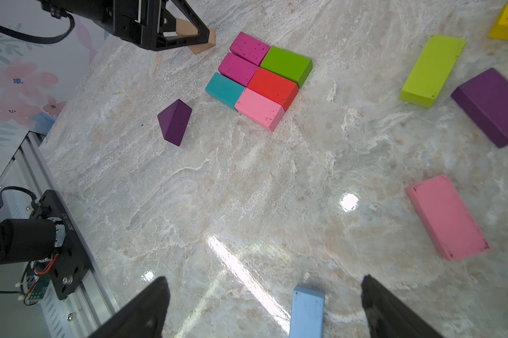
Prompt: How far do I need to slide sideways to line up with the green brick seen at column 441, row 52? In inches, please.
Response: 6.4 inches right

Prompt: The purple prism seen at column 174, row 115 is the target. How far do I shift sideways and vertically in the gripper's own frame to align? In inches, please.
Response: 5.2 inches left, 1.3 inches up

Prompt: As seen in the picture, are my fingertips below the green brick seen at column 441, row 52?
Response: Yes

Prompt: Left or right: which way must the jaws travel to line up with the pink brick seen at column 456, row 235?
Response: Right

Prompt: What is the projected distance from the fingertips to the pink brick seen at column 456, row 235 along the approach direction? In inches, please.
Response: 2.3 inches

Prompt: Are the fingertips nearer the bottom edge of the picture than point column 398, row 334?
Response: No

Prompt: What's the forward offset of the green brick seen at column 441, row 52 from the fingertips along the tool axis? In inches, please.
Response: 6.0 inches

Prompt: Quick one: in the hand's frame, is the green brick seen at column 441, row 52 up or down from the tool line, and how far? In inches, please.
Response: 4.0 inches up

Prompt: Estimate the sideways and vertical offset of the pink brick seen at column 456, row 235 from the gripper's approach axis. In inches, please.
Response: 5.8 inches right, 0.8 inches down

